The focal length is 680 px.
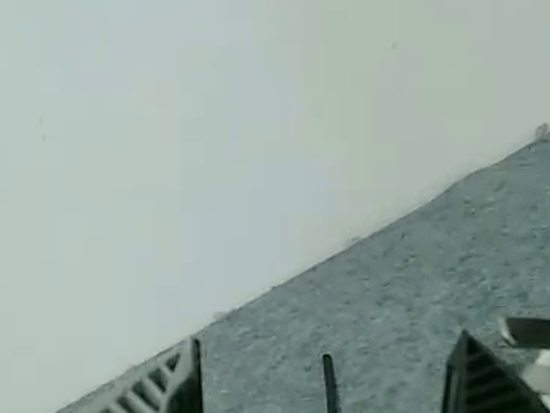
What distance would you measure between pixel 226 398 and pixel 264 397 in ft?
0.093

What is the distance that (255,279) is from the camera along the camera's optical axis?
1.728 ft

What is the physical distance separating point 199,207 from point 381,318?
15.7cm

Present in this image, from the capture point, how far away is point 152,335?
0.510 metres

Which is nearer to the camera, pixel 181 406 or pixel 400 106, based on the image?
pixel 181 406

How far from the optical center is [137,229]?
0.487m

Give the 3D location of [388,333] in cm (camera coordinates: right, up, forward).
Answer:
(7.1, -8.0, 42.3)

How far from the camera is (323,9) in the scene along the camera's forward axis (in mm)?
495

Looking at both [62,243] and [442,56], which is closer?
[62,243]

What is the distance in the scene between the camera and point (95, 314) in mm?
491

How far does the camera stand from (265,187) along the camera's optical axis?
0.513 m

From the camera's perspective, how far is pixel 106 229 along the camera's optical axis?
0.479 metres

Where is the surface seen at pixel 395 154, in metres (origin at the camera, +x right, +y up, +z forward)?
(0.096, 0.041, 0.544)

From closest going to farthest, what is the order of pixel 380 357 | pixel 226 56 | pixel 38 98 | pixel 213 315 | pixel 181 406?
pixel 181 406 → pixel 380 357 → pixel 38 98 → pixel 226 56 → pixel 213 315

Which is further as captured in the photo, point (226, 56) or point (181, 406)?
point (226, 56)

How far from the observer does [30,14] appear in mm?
430

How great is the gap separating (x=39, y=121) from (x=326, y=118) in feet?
0.671

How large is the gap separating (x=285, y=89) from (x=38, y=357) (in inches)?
10.36

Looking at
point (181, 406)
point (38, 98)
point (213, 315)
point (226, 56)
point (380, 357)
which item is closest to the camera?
point (181, 406)

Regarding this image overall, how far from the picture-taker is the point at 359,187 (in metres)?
0.540

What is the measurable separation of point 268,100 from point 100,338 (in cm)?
21.4

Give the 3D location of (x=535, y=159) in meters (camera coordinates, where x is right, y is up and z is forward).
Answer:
(0.210, 0.038, 0.550)

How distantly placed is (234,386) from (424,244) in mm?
175
